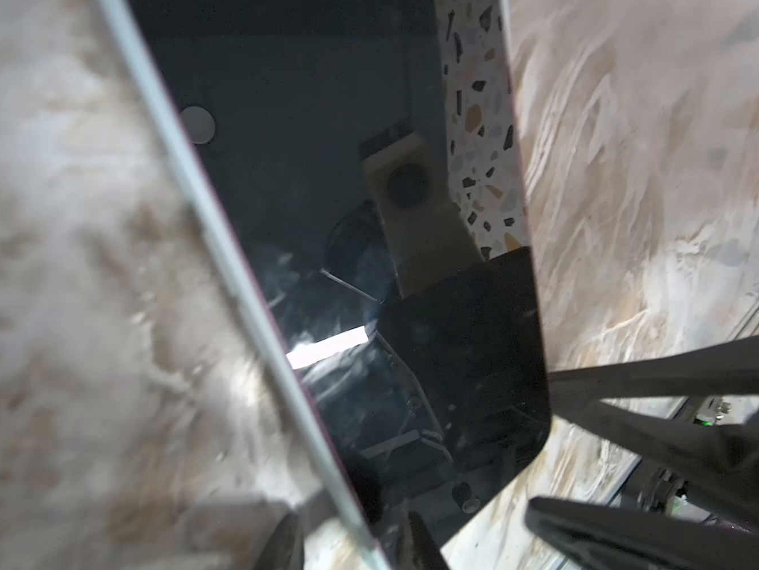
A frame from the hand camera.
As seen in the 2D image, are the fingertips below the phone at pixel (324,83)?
yes
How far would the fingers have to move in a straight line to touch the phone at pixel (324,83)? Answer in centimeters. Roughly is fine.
roughly 10 centimeters
